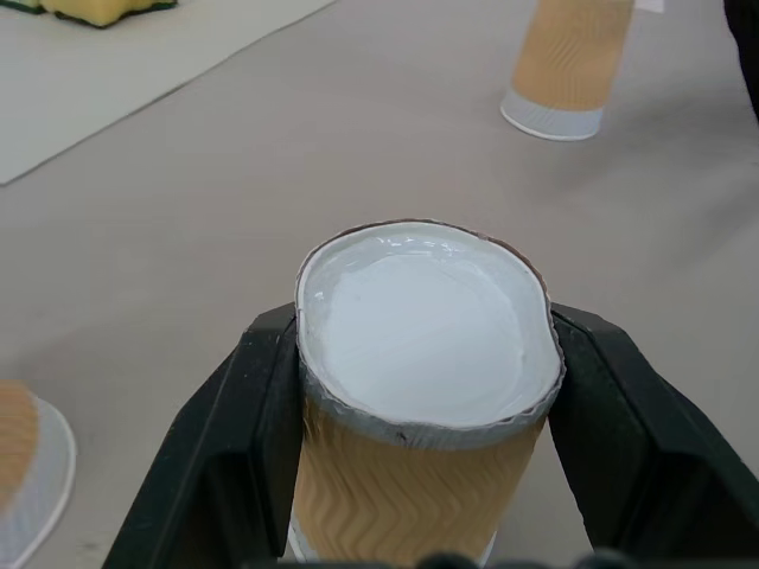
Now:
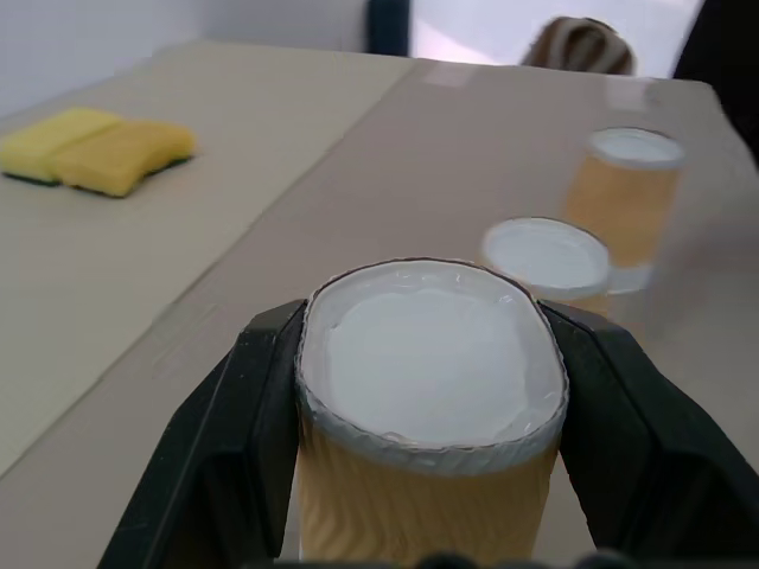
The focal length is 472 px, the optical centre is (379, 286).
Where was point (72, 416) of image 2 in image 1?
[34, 182]
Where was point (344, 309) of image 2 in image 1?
moved
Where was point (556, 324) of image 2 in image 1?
on the gripper
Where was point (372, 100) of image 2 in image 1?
out of view
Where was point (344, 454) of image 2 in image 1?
on the gripper
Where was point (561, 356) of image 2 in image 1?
on the gripper
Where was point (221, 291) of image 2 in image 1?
[187, 105]
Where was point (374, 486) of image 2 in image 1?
on the gripper
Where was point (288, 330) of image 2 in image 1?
on the gripper
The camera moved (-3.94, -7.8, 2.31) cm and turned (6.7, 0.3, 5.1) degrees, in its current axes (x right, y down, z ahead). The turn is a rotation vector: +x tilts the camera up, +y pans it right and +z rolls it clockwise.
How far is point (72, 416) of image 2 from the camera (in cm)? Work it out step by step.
Same point in image 1: (34, 182)
Lens distortion: small
With the camera's turn undone = (34, 182) rotated by (-6.7, -0.3, -5.1) degrees = (30, 269)
Shift in y = 269 − 416 = -147 px
Pixels from centre = 269 − 286 = -17 px
Depth = (focal length × move down − pixels from centre × move ahead) ÷ shift = (472 × (-7.8) − (-17) × 2.31) ÷ (-147) = (-3681.6 − (-39.27)) ÷ (-147) = -3642.33 ÷ (-147) = 24.8 cm
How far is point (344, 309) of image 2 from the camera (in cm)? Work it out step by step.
Same point in image 1: it moved, so can't triangulate
Depth ≈ 9.6 cm
